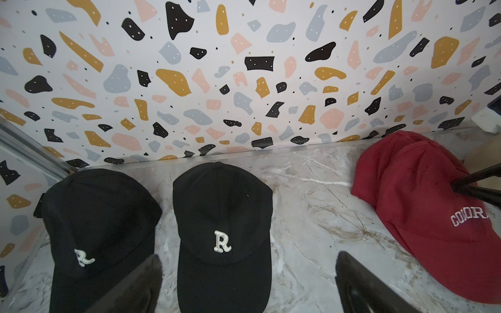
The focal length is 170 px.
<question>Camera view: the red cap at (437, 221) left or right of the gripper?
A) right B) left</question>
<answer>A</answer>
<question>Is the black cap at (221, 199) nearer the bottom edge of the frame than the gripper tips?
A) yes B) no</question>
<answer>B</answer>
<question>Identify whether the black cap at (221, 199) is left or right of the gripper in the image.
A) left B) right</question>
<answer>A</answer>
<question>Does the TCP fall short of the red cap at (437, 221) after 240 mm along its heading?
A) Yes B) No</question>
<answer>B</answer>
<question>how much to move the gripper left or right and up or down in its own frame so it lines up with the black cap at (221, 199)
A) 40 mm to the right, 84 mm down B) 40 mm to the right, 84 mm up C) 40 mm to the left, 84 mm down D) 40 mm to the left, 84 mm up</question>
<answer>C</answer>
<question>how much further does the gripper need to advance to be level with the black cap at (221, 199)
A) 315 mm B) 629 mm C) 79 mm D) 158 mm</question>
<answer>D</answer>
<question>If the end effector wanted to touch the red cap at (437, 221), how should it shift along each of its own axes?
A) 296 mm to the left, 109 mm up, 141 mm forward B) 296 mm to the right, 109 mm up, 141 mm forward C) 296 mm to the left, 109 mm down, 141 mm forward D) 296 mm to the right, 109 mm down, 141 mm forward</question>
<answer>D</answer>
